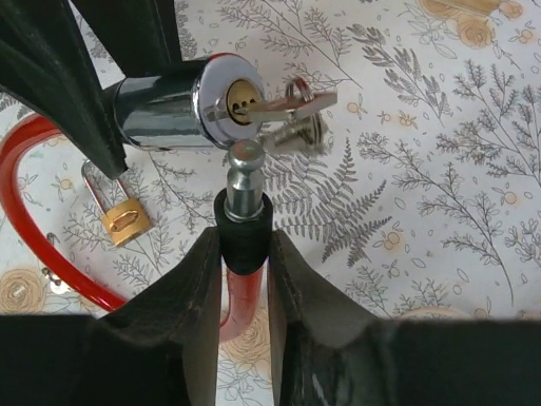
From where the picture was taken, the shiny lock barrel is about 11.6cm away.
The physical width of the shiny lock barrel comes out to 2.1cm.
